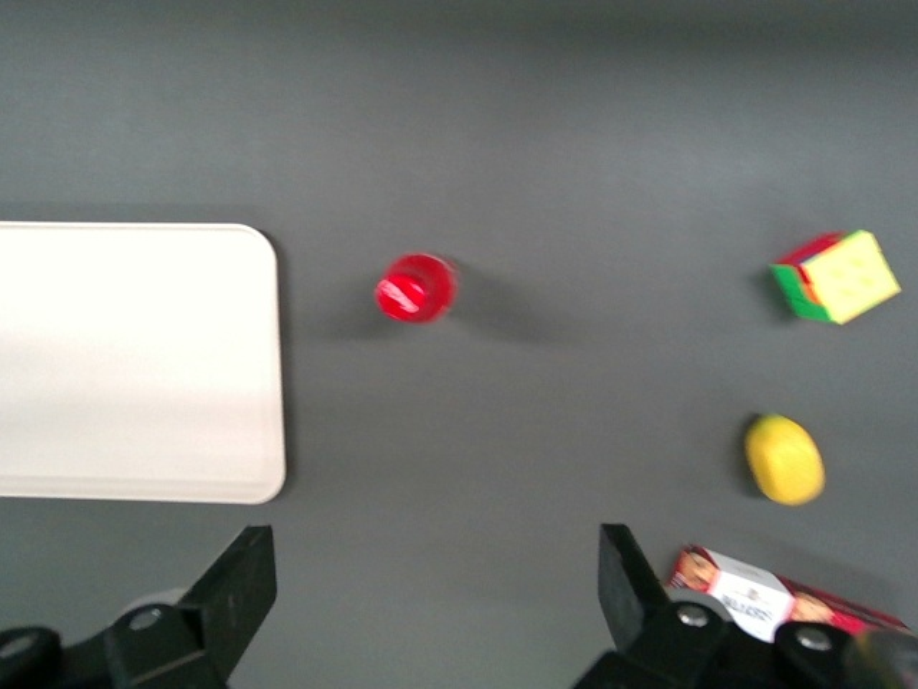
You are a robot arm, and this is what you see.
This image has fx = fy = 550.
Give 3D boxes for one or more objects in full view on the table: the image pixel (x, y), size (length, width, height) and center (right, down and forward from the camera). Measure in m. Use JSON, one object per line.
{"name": "red bottle", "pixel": [418, 289], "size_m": [0.044, 0.040, 0.185], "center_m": [-0.023, -0.047, 0.417]}
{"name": "colorful puzzle cube", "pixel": [836, 277], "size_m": [0.066, 0.065, 0.057], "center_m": [0.315, -0.059, 0.469]}
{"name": "yellow lemon", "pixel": [785, 461], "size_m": [0.076, 0.053, 0.048], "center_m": [0.291, 0.103, 0.499]}

